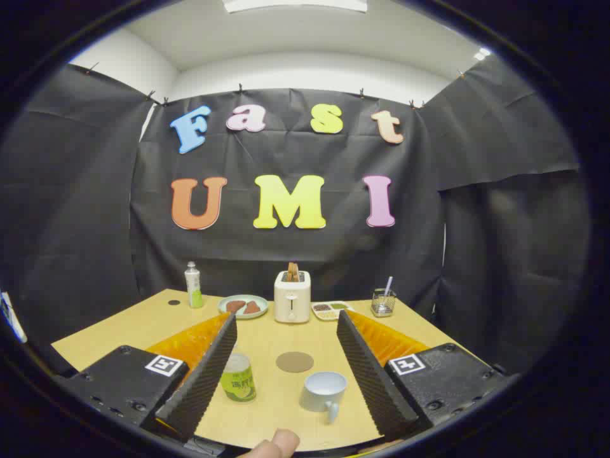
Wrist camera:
please estimate depth for the small divided tray located at (330,310)
Answer in inches. 27.7
how far between the straw located at (389,284) and the short bottle located at (237,377)
Answer in inches. 26.9
Which of these is closer to the viewer: the straw located at (389,284) or the wooden table located at (131,327)? wooden table
From the camera's viewpoint, is the point at (210,152) closer in than the white toaster located at (292,296)? Write 1 for yes and 0 for no. 0
camera to the short bottle located at (237,377) distance pls
Answer in inches. 8.4
